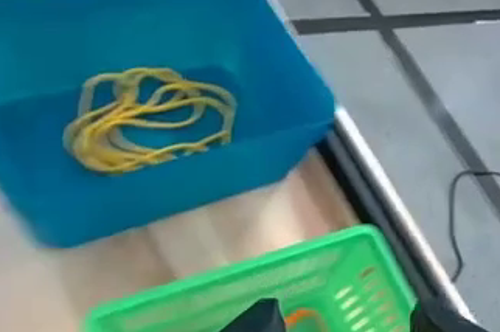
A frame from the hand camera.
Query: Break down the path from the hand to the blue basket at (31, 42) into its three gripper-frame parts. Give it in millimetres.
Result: 168 mm to the left, 59 mm up and 212 mm forward in the gripper frame.
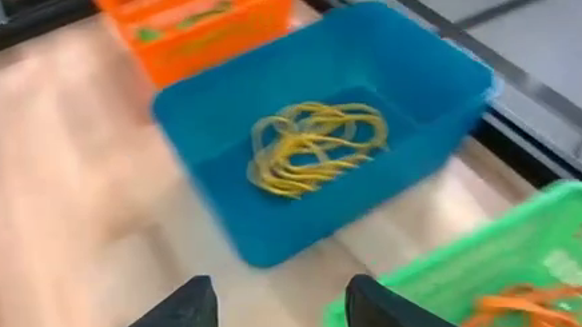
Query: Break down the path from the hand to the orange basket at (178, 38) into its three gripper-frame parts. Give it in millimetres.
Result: 63 mm to the left, 71 mm up and 267 mm forward in the gripper frame.
